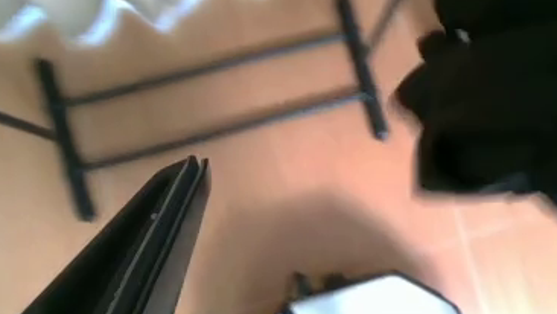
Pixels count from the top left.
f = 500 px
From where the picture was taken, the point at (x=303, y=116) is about 1.4 metres away.
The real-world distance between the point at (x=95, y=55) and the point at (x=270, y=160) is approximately 0.5 metres.
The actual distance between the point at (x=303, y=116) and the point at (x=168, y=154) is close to 0.4 metres.
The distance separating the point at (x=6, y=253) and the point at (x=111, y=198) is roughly 0.3 metres.
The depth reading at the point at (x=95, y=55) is 1.4 metres.
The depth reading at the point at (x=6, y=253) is 1.3 metres.
